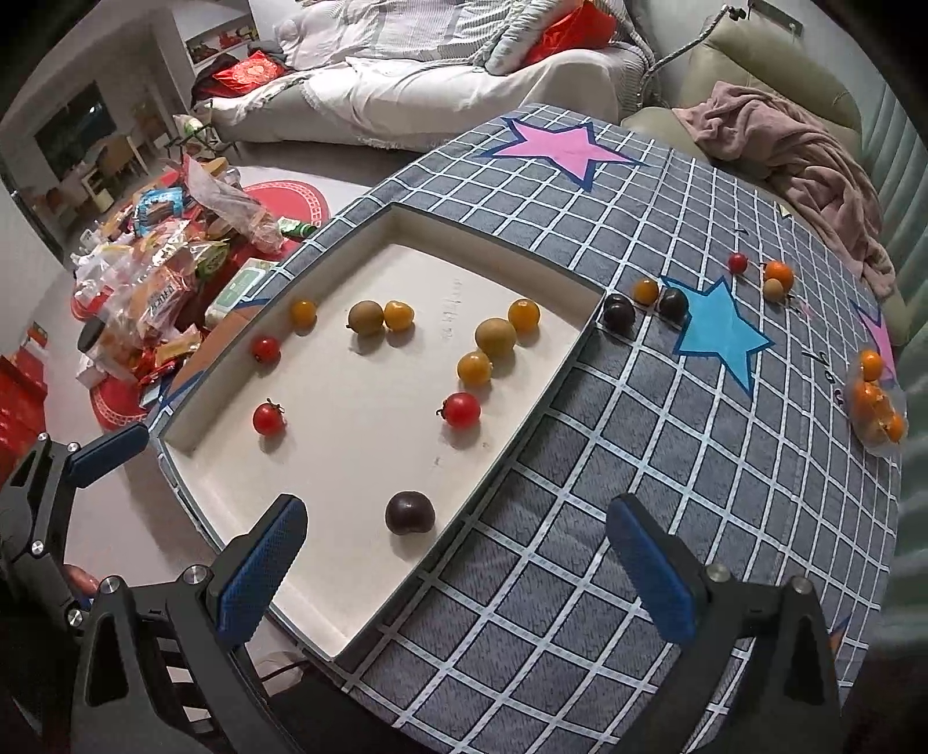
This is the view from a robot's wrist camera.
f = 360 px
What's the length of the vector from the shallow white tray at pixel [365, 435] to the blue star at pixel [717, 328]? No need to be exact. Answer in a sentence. I get 12 inches.
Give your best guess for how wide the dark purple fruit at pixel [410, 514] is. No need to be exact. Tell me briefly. roughly 1 inch
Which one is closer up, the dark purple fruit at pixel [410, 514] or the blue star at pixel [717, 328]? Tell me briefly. Closer: the dark purple fruit
